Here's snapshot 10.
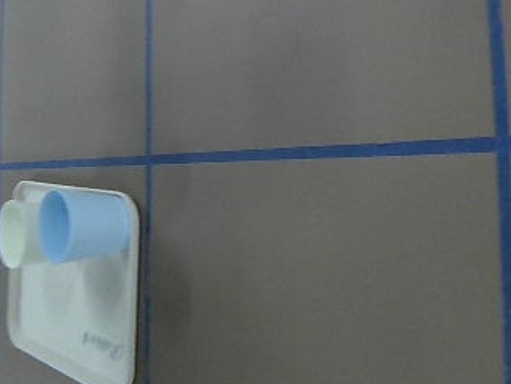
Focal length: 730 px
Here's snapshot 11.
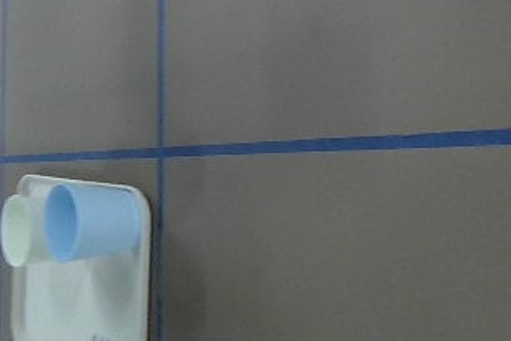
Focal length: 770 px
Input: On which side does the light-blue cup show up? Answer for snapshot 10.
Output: left
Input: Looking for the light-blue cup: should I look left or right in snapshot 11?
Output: left
